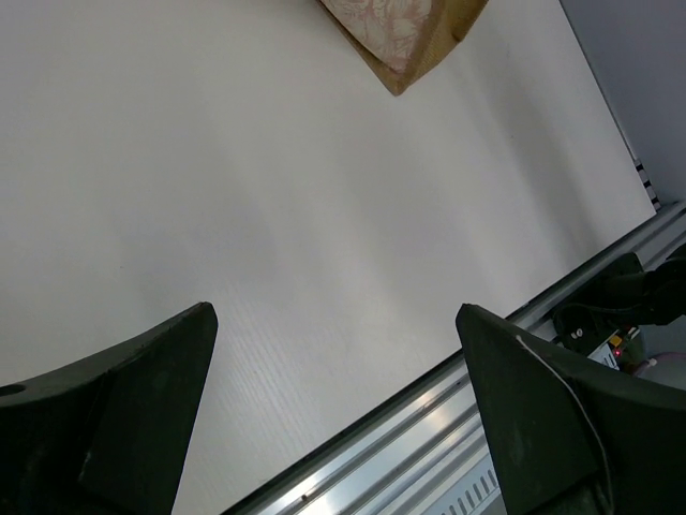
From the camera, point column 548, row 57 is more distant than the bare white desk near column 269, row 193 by 23 centimeters.
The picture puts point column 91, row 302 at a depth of 29 centimeters.
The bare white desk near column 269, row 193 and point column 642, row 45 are 63 centimeters apart.
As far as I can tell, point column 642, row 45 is 62 centimeters from the camera.
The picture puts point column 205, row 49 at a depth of 37 centimeters.
